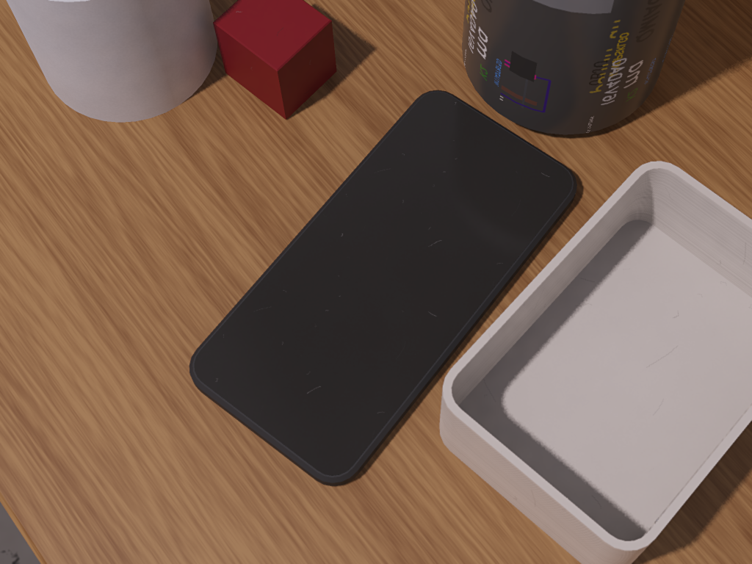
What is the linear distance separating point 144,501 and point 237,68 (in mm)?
167

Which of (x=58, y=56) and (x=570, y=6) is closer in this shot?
(x=570, y=6)

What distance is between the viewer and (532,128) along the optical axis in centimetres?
44.7

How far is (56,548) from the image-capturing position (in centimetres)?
39.5

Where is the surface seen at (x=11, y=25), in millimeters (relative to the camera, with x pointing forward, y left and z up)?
(480, 148, 104)

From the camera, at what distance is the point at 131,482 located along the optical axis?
40.3 cm

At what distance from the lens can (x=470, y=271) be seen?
1.386ft

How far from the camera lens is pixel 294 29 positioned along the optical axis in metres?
0.434

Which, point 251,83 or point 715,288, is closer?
point 715,288

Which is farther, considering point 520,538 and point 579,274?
point 579,274

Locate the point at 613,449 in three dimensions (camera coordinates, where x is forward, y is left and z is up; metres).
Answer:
(0.400, -0.080, -0.057)

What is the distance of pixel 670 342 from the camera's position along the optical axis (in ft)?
1.363

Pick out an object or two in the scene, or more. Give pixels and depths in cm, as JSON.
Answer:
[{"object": "phone", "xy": [382, 286], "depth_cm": 42.1}]

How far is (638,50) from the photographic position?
404 millimetres

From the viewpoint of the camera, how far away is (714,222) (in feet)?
1.320

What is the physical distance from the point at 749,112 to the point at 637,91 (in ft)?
0.173

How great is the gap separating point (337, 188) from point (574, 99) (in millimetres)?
93

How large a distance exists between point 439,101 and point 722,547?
7.49 inches
